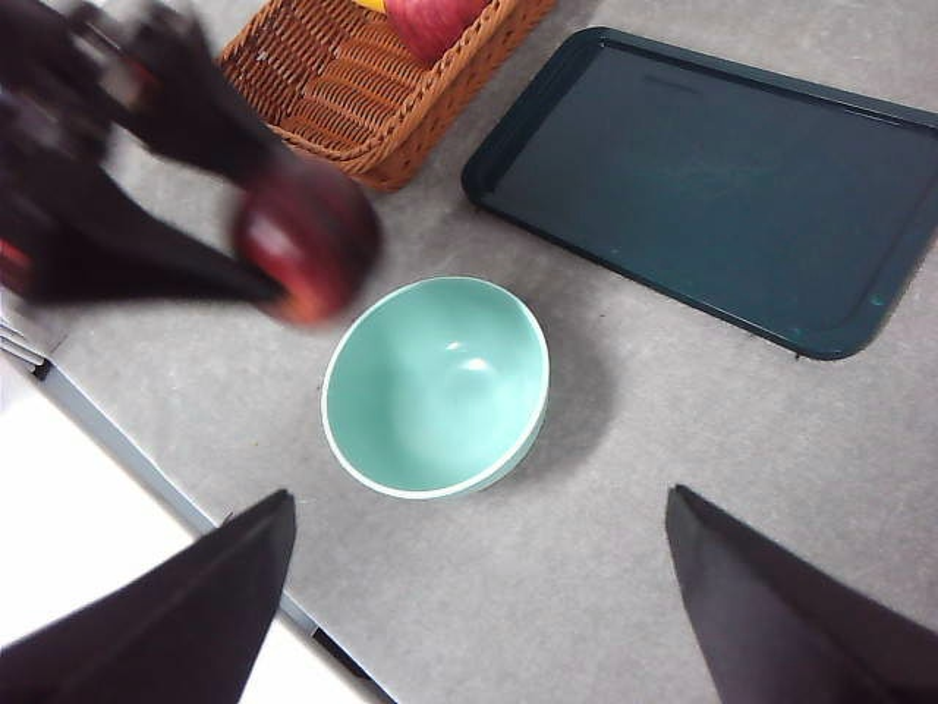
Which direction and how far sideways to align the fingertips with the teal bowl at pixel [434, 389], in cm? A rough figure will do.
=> left by 3 cm
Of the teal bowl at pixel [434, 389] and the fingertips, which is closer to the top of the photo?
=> the teal bowl at pixel [434, 389]
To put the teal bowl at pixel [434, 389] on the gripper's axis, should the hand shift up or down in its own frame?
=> down
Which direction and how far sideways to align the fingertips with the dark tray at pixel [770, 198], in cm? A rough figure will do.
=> right by 17 cm
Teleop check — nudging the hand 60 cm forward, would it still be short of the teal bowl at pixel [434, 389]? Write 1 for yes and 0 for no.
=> 0
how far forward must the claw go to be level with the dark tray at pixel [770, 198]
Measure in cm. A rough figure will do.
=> 28 cm
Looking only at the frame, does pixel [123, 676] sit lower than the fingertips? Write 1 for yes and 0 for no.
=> 1
